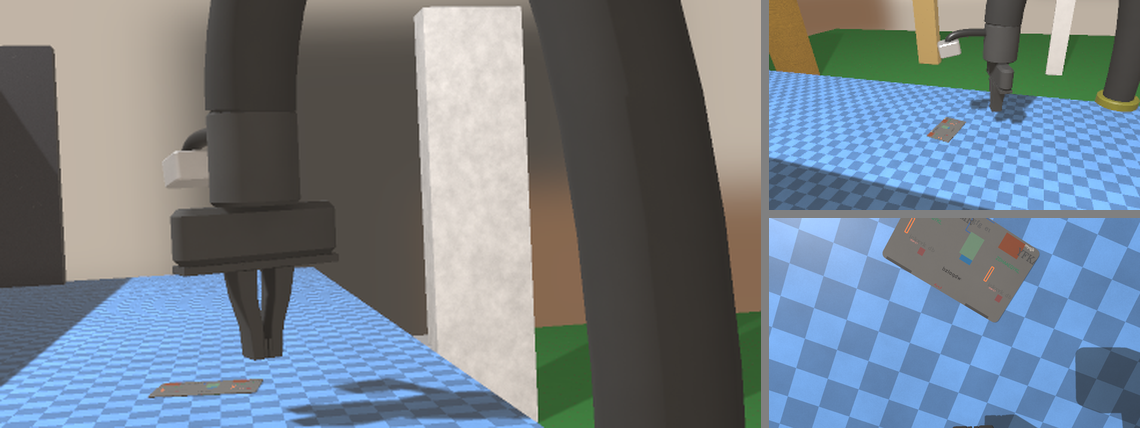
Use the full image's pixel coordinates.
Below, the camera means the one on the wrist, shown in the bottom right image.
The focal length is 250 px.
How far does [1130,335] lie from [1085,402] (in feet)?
0.18

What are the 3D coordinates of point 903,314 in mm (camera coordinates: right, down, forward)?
(-34, -5, 165)

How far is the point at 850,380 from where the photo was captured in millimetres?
172

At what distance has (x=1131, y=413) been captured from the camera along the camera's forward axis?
0.18 metres

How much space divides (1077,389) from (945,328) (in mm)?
104

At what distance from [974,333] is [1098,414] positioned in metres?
0.11

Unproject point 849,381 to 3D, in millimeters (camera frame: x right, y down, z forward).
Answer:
(-72, 40, 172)

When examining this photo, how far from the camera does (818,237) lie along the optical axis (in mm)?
155

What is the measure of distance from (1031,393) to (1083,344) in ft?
0.16

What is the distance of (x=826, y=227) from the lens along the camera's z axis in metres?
0.15

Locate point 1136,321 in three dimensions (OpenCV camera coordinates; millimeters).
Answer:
(124, -1, 170)

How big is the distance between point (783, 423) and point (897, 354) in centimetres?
9.5

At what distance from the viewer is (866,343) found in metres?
0.17

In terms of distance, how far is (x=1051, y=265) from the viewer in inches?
6.39

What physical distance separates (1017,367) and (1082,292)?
6.6 cm

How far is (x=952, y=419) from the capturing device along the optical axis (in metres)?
0.18

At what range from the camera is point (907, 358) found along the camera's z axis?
0.17 meters

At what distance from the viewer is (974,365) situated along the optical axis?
6.80 inches
